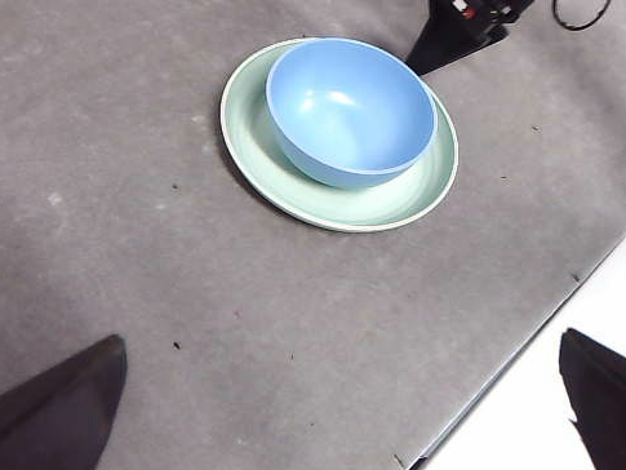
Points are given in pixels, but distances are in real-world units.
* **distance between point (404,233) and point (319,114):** 129 mm
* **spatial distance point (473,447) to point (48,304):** 286 mm
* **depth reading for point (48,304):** 381 mm
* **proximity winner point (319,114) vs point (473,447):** point (473,447)
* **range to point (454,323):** 433 mm
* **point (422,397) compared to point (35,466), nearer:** point (35,466)
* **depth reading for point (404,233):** 466 mm
